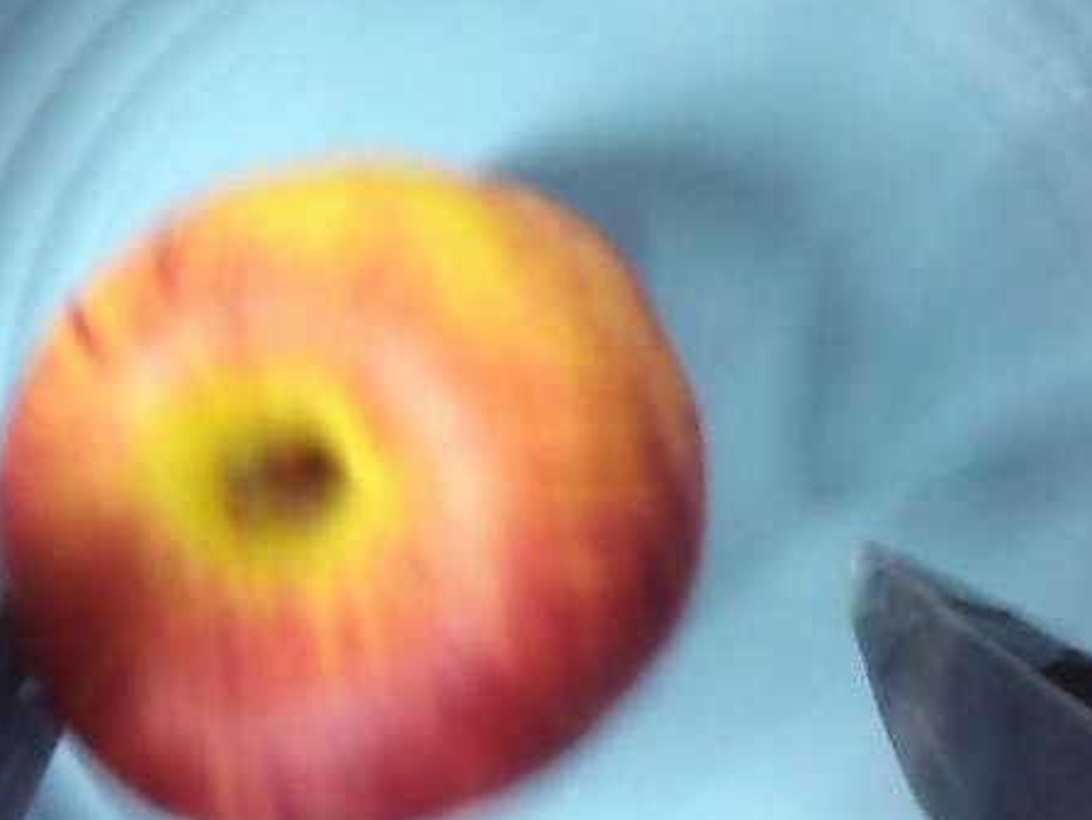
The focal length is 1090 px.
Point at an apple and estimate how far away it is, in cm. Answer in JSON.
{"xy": [344, 538], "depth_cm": 9.0}
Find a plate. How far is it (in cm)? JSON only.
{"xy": [901, 149], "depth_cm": 14.4}
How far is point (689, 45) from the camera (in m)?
0.148
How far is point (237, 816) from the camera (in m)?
0.091
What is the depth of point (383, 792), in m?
0.089
